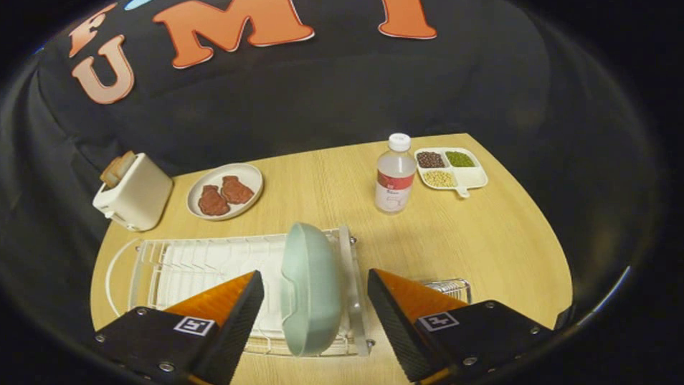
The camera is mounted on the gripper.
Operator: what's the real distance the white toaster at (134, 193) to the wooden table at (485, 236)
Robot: 74.8 cm.
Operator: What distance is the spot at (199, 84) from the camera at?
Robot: 44.7 cm.
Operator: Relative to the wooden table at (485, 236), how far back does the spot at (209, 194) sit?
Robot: 10.6 cm.
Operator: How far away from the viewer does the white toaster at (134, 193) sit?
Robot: 38.1 cm.
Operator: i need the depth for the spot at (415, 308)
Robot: 9.5 cm.
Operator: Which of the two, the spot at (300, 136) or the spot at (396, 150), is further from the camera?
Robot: The spot at (300, 136).
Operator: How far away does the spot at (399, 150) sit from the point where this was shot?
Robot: 31.9 cm.
